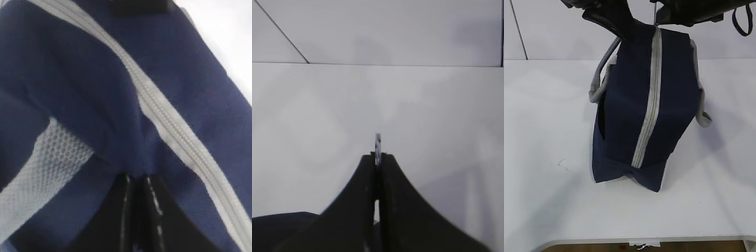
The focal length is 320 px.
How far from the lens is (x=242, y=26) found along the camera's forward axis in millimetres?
489

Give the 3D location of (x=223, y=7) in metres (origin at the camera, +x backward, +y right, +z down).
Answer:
(-0.484, 0.150, -0.183)

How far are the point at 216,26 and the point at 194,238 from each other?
0.452 metres

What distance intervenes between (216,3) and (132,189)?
0.452 m

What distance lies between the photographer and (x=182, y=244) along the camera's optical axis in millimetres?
74

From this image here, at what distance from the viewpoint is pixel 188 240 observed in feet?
0.250

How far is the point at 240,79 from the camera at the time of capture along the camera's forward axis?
47.2cm

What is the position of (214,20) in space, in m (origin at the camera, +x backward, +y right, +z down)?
(-0.475, 0.134, -0.160)

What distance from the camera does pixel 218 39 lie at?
47.2 cm

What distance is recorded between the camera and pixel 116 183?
10.8 centimetres

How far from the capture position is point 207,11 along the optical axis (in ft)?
1.555

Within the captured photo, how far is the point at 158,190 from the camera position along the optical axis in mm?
102

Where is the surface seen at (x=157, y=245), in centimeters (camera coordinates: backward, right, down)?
(-7.5, 0.7, 2.7)

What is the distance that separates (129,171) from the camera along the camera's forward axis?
0.380 ft
